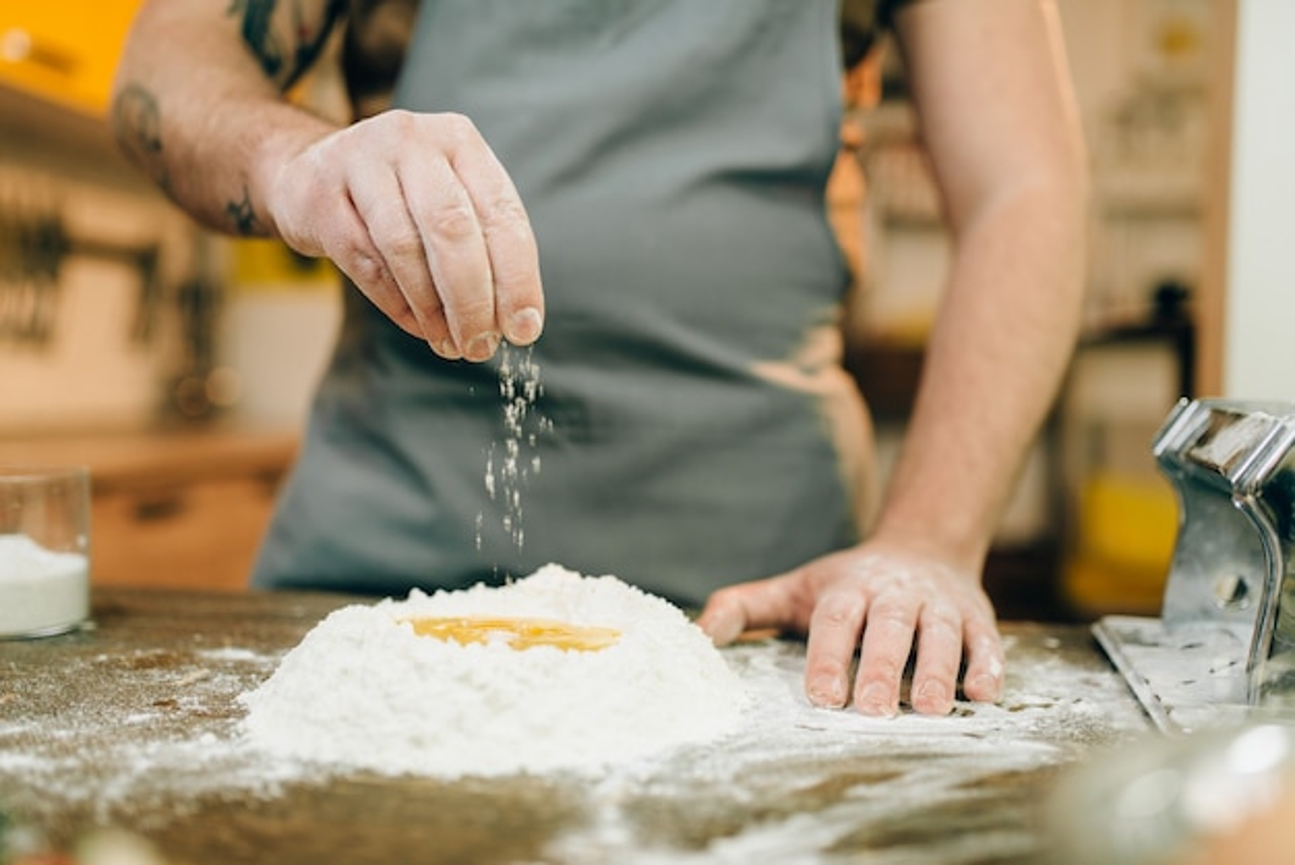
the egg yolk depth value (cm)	83.8
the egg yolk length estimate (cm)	10.0
